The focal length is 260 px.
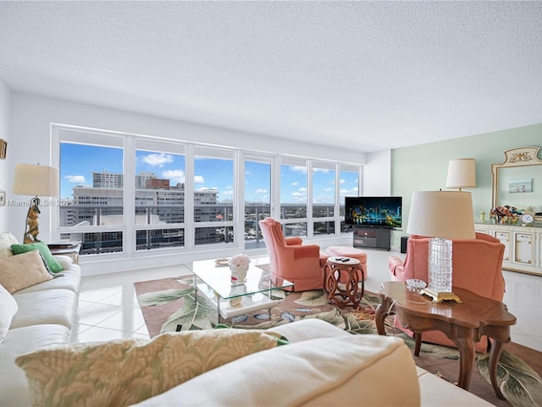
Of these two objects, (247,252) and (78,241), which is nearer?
(78,241)

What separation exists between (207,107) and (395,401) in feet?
13.4

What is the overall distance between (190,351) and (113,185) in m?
4.37

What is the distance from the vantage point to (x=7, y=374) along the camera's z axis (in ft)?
3.34

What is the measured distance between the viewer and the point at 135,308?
2.78 metres

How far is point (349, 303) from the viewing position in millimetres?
3023

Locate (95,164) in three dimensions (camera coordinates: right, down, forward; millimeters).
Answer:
(-2851, -630, 4114)

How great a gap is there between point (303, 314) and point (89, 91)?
3.86 meters

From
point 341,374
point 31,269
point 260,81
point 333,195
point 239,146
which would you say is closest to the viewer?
point 341,374

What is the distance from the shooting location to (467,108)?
13.3 feet

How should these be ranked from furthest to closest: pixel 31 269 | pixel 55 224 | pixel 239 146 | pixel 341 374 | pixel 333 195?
pixel 333 195
pixel 239 146
pixel 55 224
pixel 31 269
pixel 341 374

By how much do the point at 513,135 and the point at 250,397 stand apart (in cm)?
670

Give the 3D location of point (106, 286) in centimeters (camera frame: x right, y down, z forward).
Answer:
(-223, 111, 343)

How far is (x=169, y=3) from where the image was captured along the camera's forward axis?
6.17ft

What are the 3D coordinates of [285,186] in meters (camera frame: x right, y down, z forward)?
(0.34, -0.41, 6.39)

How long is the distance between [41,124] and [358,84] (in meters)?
4.31

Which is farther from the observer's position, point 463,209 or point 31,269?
point 31,269

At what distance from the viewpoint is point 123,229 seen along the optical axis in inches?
170

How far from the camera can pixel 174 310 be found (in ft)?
9.01

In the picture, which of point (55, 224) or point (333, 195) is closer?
point (55, 224)

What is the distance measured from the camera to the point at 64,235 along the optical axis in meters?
3.91

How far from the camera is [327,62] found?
2.72 meters

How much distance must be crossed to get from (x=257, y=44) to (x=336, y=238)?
578 cm
